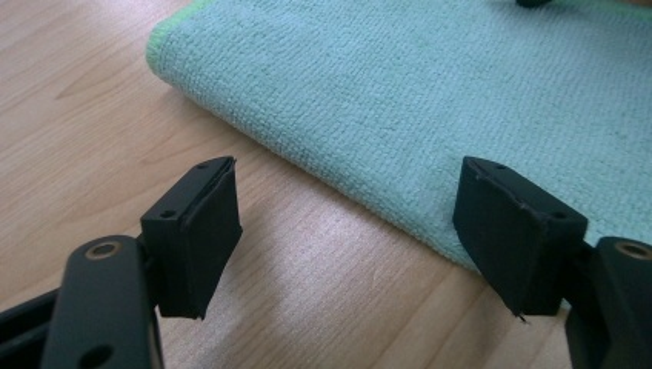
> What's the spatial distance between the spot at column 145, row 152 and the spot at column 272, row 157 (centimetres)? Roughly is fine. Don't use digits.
Five centimetres
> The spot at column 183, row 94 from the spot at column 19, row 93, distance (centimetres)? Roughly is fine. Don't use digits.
Seven centimetres
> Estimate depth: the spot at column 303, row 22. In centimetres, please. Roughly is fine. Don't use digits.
Thirteen centimetres
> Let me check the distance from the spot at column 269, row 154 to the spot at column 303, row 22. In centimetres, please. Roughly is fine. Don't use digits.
Five centimetres
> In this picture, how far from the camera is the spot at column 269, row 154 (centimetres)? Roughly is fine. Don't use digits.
Twelve centimetres
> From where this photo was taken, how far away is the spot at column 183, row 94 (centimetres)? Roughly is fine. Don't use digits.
Fourteen centimetres
